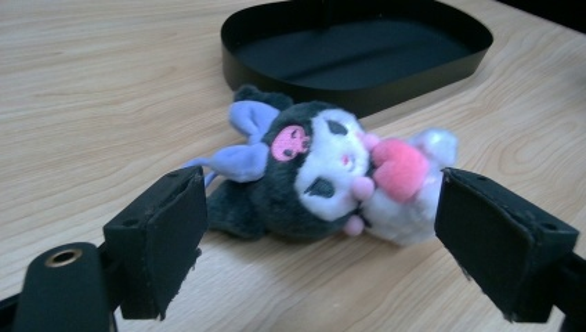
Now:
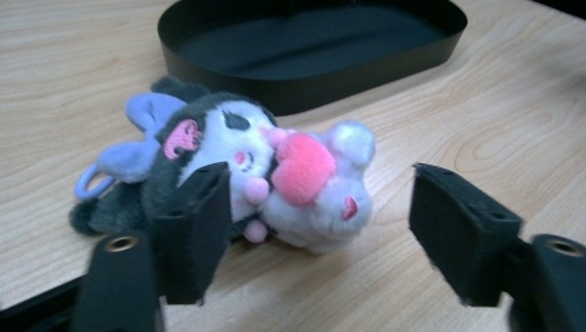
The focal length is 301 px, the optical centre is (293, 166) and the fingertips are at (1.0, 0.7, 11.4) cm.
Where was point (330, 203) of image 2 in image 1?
[431, 199]
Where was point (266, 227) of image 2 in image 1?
[363, 221]
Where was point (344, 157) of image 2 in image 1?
[435, 159]
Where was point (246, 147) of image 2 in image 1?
[349, 150]
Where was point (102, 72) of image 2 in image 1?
[165, 80]
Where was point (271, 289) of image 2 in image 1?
[363, 278]
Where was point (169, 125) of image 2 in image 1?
[272, 130]
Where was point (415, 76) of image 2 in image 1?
[448, 87]
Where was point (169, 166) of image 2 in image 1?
[284, 167]
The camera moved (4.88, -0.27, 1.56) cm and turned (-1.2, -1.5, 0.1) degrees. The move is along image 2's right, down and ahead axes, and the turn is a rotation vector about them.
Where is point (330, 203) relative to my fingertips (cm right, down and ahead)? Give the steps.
Match in image 1: (431, 199)
Lens distortion: small
With the camera's turn undone = (431, 199) rotated by (1.2, 1.5, -0.1) degrees = (440, 193)
Parallax in x = 440 - 330 = 110 px
Pixels from centre = 440 - 293 = 147 px
Depth = (focal length * move right - pixels from centre * move ahead) / parallax = (301 * 4.88 - 147 * 1.56) / 110 = (1468.88 - 229.32) / 110 = 1239.56 / 110 = 11.3 cm
Right of the camera = (x - centre x) * depth / focal length = (330 - 293) * 11.3 / 301 = 1.4 cm
Down from the camera = (y - centre y) * depth / focal length = (203 - 166) * 11.3 / 301 = 1.4 cm
Offset = (right, down, depth) - fingertips = (1.4, 1.4, 11.3) - (1.0, 0.7, 11.4) = (0.4, 0.7, -0.1) cm
Would closing now pinch that exact spot? yes
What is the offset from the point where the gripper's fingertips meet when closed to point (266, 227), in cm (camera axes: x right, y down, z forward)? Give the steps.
Match in image 1: (363, 221)
Lens distortion: small
With the camera's turn undone = (363, 221) rotated by (1.2, 1.5, -0.1) degrees = (371, 215)
Parallax in x = 371 - 266 = 105 px
Pixels from centre = 371 - 293 = 78 px
Depth = (focal length * move right - pixels from centre * move ahead) / parallax = (301 * 4.88 - 78 * 1.56) / 105 = (1468.88 - 121.68) / 105 = 1347.2 / 105 = 12.8 cm
Right of the camera = (x - centre x) * depth / focal length = (266 - 293) * 12.8 / 301 = -1.1 cm
Down from the camera = (y - centre y) * depth / focal length = (227 - 166) * 12.8 / 301 = 2.6 cm
Offset = (right, down, depth) - fingertips = (-1.1, 2.6, 12.8) - (1.0, 0.7, 11.4) = (-2.1, 1.9, 1.4) cm
Would closing now pinch that exact spot? no
